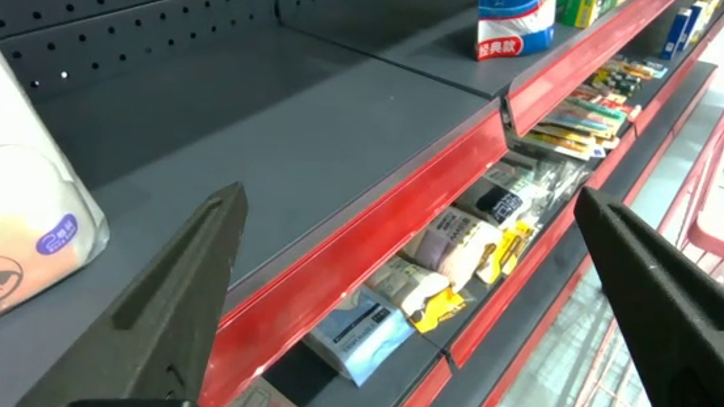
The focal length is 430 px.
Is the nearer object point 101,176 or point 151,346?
point 151,346

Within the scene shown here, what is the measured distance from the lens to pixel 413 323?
682mm

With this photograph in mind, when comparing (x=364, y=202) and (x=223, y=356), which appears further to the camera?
(x=364, y=202)

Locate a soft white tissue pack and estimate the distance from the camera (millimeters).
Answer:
(16, 225), 216 millimeters

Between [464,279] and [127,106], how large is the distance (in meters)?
0.543

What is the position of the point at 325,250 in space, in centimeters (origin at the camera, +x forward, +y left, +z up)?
(25.9, 2.1, -2.9)

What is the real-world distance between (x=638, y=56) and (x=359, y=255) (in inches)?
59.42

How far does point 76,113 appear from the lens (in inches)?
15.63

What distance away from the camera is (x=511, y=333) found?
109.0 cm

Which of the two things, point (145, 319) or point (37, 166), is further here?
point (37, 166)

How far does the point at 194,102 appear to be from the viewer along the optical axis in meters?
0.397

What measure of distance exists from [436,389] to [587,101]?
2.988 feet

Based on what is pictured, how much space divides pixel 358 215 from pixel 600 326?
1269mm

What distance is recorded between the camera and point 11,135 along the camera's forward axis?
0.203m

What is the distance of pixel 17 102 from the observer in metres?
0.205

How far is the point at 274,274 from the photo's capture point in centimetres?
24.0

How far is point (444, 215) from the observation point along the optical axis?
773 millimetres

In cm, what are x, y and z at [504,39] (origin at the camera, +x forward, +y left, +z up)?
(41.6, -14.0, 15.9)
